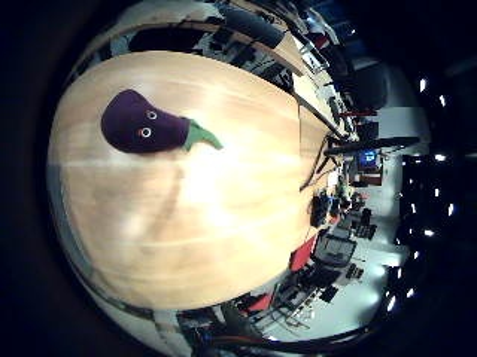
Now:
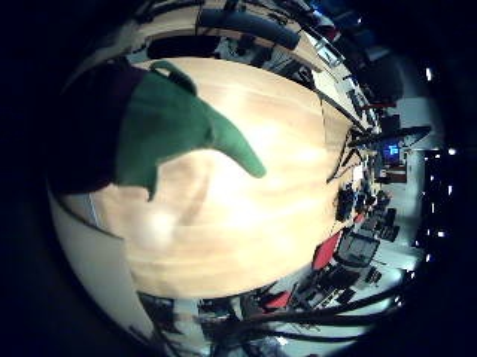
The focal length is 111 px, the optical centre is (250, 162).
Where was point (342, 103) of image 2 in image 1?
[320, 109]
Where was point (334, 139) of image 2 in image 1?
[310, 145]
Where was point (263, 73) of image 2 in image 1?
[241, 73]
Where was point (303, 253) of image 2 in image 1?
[279, 262]
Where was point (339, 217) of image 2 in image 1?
[313, 223]
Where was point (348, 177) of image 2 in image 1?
[322, 184]
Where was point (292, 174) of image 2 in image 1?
[264, 184]
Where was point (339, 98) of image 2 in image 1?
[317, 104]
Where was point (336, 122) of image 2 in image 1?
[312, 128]
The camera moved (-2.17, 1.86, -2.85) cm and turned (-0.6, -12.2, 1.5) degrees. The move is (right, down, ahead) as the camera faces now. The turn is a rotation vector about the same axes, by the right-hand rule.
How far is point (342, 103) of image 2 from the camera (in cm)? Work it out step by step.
In image 1: (320, 109)
Lens distortion: too large to triangulate
Estimated depth ~ 53.9 cm
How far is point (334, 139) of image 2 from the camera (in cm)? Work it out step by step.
In image 1: (310, 145)
Lens distortion: too large to triangulate
Estimated depth ~ 47.5 cm
